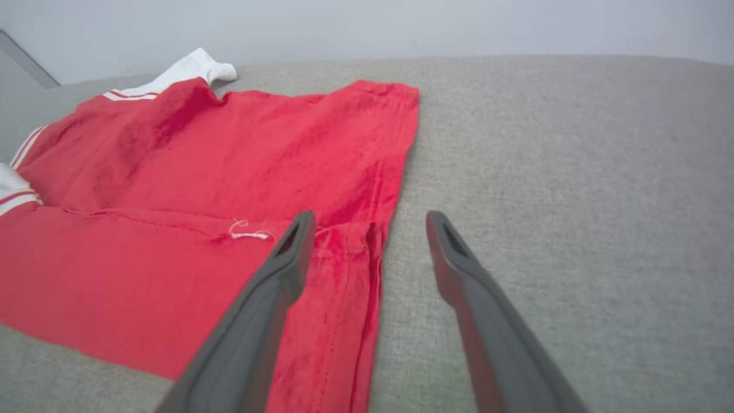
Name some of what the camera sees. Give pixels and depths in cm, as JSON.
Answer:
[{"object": "hem", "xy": [367, 270], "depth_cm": 14.9}]

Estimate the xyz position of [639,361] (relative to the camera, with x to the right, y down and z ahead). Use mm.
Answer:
(122, 70, 118)

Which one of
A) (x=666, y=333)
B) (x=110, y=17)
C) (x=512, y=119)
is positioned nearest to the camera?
(x=666, y=333)

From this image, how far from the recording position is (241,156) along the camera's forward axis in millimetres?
228

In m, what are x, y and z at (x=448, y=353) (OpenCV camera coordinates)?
(0.039, 0.070, 0.129)

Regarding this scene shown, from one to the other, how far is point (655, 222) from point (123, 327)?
1.026ft

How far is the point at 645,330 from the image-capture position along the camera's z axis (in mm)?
124

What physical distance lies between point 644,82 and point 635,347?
238 mm

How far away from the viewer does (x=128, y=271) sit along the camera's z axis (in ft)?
0.58

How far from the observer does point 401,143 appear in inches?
8.08

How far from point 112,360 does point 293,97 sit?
0.24 meters

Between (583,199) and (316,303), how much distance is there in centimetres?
16.8

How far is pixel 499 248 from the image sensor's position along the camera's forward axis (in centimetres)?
15.5

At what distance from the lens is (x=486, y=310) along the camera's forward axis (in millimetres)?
67

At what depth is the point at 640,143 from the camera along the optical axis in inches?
7.42

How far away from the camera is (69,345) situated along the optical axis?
156mm

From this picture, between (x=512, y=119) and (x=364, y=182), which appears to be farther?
(x=512, y=119)

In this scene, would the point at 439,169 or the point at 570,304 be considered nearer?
the point at 570,304
